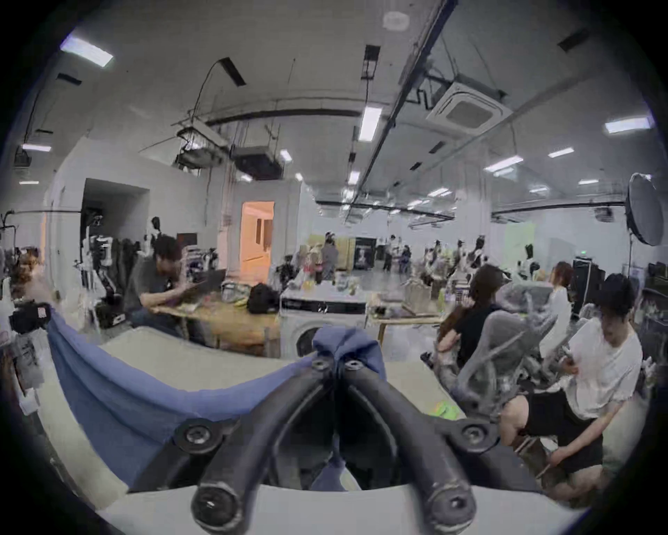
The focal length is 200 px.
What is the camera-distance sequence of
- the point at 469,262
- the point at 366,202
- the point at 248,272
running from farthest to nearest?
the point at 366,202 > the point at 248,272 > the point at 469,262

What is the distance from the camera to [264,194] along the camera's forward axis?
590.8cm

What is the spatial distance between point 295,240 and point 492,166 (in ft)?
20.098

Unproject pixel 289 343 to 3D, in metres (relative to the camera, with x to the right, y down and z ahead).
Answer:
(-0.325, 0.554, 1.352)

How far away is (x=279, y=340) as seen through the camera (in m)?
1.358

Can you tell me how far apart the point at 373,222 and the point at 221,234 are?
5.846 m

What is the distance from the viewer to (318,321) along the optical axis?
1317 millimetres

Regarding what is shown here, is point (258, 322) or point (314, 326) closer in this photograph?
point (258, 322)

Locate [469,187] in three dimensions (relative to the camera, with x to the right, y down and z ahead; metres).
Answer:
(4.425, -2.609, 5.113)

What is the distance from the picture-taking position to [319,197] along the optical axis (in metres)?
7.626

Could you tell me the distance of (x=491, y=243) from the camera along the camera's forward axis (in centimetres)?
510.4

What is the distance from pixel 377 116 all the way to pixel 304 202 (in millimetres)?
4248

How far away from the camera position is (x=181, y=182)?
4.168m

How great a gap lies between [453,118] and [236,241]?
21.442 ft

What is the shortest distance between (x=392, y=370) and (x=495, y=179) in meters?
7.612

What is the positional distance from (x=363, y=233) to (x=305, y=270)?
6.622 m

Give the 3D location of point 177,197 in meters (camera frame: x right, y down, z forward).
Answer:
(-4.329, -1.936, 4.122)

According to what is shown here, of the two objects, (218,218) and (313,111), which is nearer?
(313,111)

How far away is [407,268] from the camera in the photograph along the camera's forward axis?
7431mm

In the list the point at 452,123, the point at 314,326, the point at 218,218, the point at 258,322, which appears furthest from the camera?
the point at 218,218

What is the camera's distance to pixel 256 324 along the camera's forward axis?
1.117 meters

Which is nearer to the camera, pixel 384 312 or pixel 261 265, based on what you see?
pixel 384 312

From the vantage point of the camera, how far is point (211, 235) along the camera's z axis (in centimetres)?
537.5
